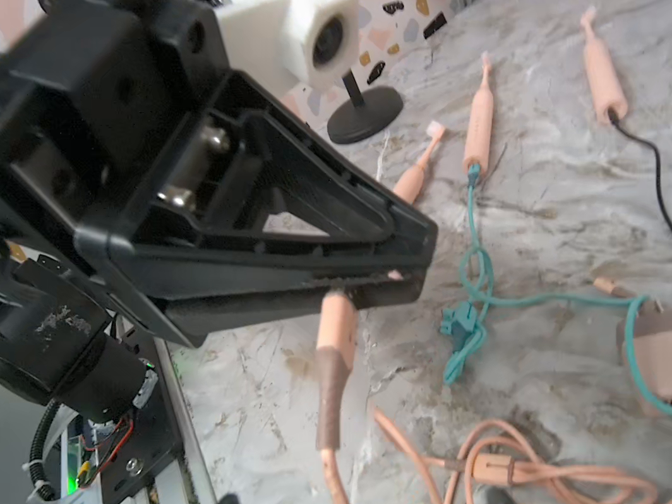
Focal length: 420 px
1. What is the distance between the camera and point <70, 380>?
35.8 cm
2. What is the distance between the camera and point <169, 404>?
39.0 cm
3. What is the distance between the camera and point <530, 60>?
52.5 cm
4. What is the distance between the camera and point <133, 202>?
10.6 cm
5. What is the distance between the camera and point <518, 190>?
37.9 cm
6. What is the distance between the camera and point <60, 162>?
10.2 cm
